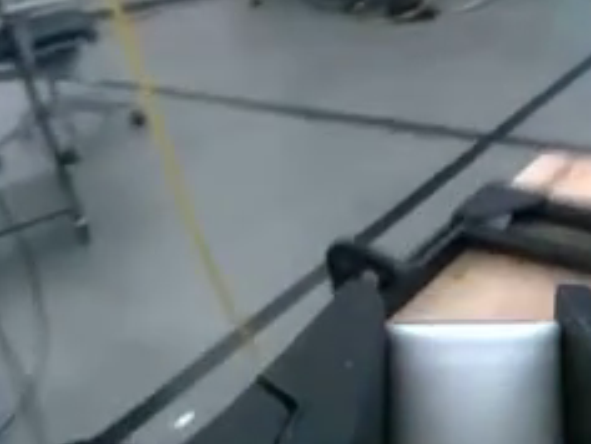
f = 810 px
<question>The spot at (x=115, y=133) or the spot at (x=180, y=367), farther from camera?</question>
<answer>the spot at (x=115, y=133)</answer>
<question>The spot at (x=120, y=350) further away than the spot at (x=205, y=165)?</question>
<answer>no</answer>
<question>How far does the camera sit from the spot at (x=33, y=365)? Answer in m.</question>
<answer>2.18 m</answer>
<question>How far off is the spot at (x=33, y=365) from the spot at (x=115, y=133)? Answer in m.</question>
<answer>1.59 m</answer>
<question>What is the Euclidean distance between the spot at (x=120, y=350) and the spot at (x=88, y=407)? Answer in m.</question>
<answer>0.20 m</answer>
